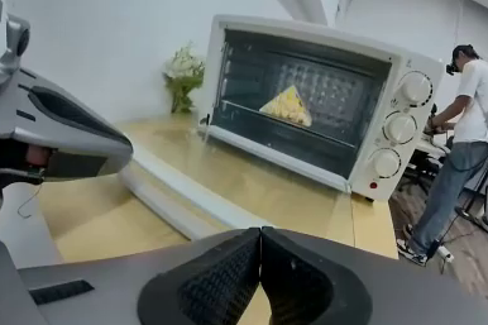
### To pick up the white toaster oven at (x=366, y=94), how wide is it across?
25.4 centimetres.

